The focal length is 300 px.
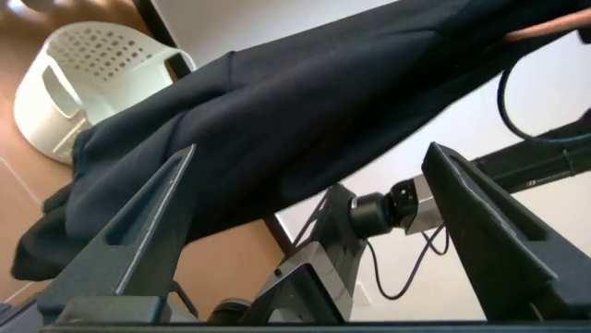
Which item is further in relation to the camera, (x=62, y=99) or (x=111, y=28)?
(x=111, y=28)

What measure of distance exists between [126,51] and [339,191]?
87.1 centimetres

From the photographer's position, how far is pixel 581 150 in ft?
1.332

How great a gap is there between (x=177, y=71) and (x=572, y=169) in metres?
1.532

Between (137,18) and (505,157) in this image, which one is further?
(137,18)

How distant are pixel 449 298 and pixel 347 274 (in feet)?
4.416

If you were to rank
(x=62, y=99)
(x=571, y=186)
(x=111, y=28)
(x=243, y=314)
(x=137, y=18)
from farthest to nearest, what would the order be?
(x=137, y=18)
(x=571, y=186)
(x=111, y=28)
(x=62, y=99)
(x=243, y=314)

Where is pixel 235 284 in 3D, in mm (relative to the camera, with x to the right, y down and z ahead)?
(-270, 547, 1382)

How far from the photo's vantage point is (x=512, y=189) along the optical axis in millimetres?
457

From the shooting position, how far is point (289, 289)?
1.430 feet

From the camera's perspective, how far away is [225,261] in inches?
54.58

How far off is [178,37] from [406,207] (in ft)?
4.470

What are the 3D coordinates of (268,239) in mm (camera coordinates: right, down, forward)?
(-143, 414, 1705)

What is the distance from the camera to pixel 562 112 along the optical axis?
1.056m

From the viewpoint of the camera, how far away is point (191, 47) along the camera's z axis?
143.9cm

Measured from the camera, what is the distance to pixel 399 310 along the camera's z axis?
1706 mm

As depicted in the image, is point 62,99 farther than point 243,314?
Yes

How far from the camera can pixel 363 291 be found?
1.724 meters

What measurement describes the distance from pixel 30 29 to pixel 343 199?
3.900 feet

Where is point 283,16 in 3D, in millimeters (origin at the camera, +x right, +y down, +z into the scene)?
(-40, -637, 1263)

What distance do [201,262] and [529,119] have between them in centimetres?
140.8

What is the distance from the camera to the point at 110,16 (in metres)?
1.292

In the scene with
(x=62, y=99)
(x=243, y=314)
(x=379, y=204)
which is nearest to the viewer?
(x=243, y=314)
